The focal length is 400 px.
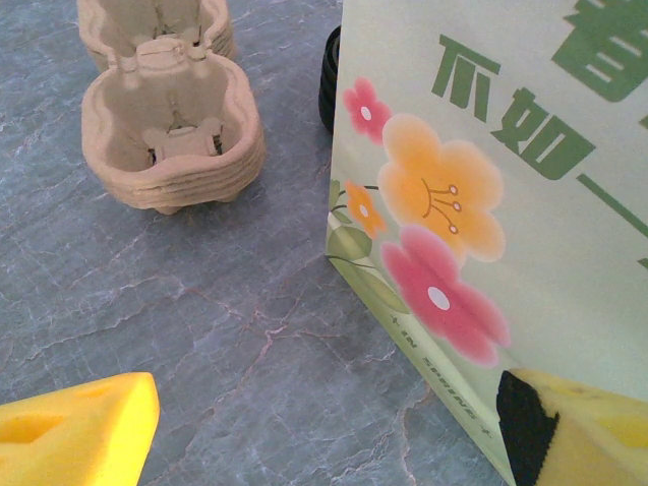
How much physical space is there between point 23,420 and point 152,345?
0.186 m

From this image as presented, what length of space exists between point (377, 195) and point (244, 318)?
0.133m

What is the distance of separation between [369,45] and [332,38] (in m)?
0.179

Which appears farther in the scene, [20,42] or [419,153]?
[20,42]

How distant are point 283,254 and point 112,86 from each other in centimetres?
15.8

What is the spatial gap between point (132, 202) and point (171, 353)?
9.5cm

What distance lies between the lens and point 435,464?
226 millimetres

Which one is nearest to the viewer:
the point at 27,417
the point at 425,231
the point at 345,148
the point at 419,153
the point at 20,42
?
the point at 27,417

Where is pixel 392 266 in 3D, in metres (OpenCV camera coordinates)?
(0.034, 0.012, 0.200)

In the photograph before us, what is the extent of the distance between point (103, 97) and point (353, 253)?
18.7 centimetres

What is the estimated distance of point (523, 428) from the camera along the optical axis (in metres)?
0.082

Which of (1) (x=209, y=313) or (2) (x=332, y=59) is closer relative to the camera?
(1) (x=209, y=313)

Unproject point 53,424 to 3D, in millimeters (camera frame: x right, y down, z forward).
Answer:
(-48, 32, 69)

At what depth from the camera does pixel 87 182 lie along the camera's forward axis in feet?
0.985

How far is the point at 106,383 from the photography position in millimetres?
84

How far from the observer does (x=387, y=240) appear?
0.189 meters

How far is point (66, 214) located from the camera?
28.7 centimetres

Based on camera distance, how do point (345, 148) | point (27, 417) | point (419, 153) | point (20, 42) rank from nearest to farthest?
point (27, 417)
point (419, 153)
point (345, 148)
point (20, 42)

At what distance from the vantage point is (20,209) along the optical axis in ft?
0.937

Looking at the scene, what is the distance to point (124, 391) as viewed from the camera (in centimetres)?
8.2

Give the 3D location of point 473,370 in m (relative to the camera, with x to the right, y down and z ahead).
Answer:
(0.068, 0.058, 0.183)

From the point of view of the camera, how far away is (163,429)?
0.226 metres
